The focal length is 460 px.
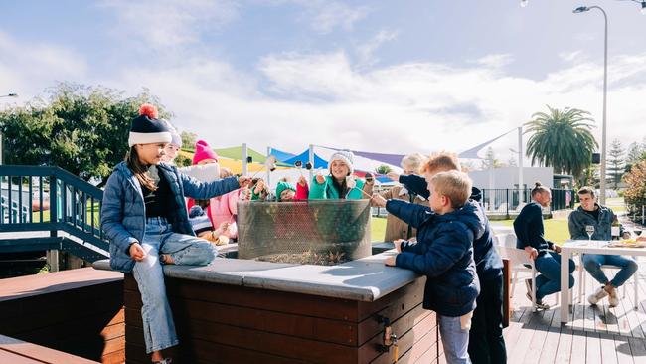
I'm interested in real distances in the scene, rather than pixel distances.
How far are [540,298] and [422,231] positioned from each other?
334cm

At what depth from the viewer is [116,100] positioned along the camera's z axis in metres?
20.0

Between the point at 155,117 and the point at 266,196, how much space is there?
1.02 metres

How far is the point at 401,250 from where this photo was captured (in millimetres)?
2619

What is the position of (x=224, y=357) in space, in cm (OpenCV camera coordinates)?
(-53, 94, 244)

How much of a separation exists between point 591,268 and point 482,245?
10.8 feet

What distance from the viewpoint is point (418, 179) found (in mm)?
3242

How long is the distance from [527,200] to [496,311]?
21628 mm

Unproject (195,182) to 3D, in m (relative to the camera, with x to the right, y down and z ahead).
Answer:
(-0.85, 0.00, 3.04)

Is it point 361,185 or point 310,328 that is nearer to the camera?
point 310,328

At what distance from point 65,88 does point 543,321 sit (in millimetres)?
20779

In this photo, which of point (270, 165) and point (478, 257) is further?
point (270, 165)

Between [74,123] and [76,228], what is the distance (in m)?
14.9

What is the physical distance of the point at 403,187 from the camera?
3.76m

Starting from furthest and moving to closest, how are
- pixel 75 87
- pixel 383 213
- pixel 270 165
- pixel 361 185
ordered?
pixel 383 213 → pixel 75 87 → pixel 361 185 → pixel 270 165

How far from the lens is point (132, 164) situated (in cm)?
266

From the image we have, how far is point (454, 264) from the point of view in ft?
7.54

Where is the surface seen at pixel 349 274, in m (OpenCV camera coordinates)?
(0.13, 0.45, 2.20)

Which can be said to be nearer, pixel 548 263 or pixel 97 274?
pixel 97 274

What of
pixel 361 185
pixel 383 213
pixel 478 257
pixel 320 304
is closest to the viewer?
pixel 320 304

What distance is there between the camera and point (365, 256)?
3.12 meters

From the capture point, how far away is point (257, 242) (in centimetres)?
299

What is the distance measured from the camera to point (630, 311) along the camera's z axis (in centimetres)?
497
